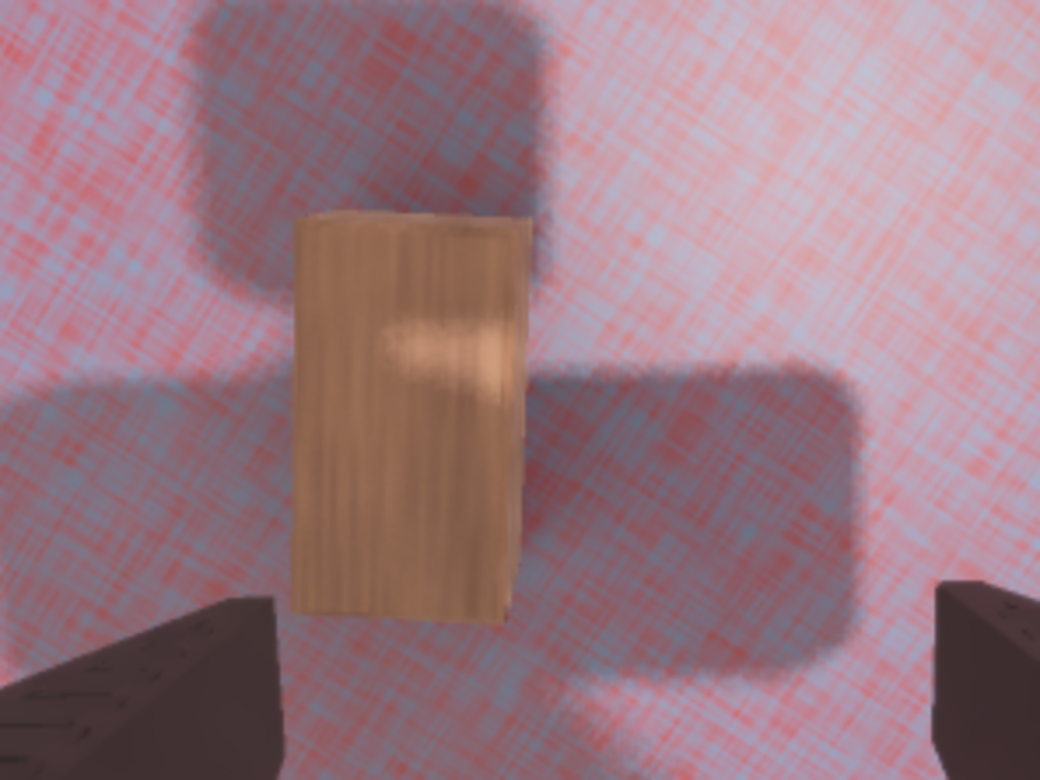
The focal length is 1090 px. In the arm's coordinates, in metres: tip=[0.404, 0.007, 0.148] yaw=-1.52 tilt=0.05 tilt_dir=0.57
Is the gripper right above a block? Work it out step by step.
Block: at (407, 414)
Where the gripper would land: (612, 475)
Error right in the image ≈ -0.026 m
Error up in the image ≈ 0.016 m
Image right, in the arm's axes = (cos(yaw), sin(yaw)) = (cos(-1.52), sin(-1.52)) = (0.051, -0.999)
Image up, in the arm's axes = (-sin(yaw), cos(yaw)) = (0.999, 0.051)
Move = error right * image right + error up * image up = -0.026 * (0.051, -0.999) + 0.016 * (0.999, 0.051) = (0.015, 0.027) m
New position = tip + move = (0.404, 0.007) + (0.015, 0.027) = (0.419, 0.034) m
Distance to move = sqrt(0.015^2 + 0.027^2) = 0.031 m
Lined up (within 0.02 m)? 0.031 >= 0.02, so no
